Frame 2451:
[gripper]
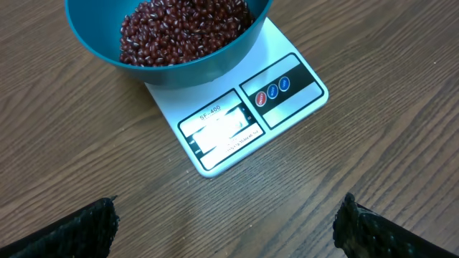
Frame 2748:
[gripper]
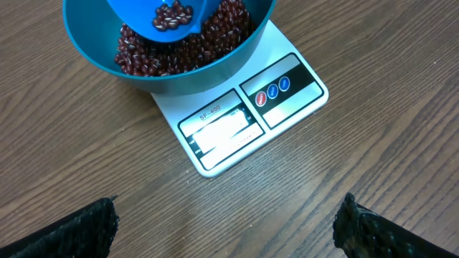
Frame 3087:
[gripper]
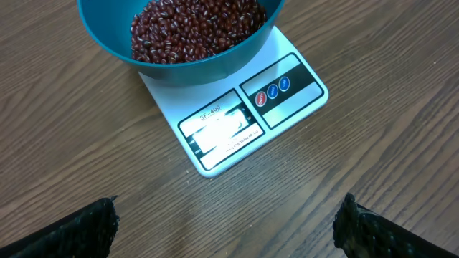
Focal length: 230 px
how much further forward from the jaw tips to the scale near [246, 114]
14.2 centimeters
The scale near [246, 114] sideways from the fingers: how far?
right 1.7 centimeters
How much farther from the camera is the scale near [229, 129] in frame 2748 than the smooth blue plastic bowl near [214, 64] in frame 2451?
6.4 centimeters
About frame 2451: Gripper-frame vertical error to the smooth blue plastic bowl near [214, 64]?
up 4.2 centimeters
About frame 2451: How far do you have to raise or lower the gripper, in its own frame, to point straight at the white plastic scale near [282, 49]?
up 4.1 centimeters
